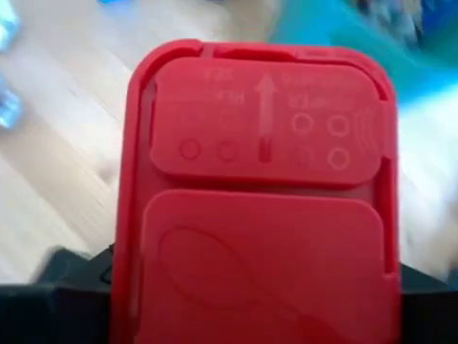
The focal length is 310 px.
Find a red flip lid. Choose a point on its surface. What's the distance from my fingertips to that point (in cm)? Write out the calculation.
Where the fingertips would meet: pixel (232, 223), depth ≈ 10.9 cm
Red flip lid: pixel (256, 182), depth ≈ 5.0 cm
Ahead = object depth - fingertip depth = 5.0 - 10.9 = -5.9 cm
Right of the fingertips ≈ -0.2 cm
Down from the fingertips ≈ -1.7 cm
Distance = sqrt(ahead^2 + right^2 + down^2) = sqrt((-5.9)^2 + (-0.2)^2 + (-1.7)^2) = 6.1 cm
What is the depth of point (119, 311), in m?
0.054
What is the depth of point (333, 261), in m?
0.048
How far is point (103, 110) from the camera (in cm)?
29.9
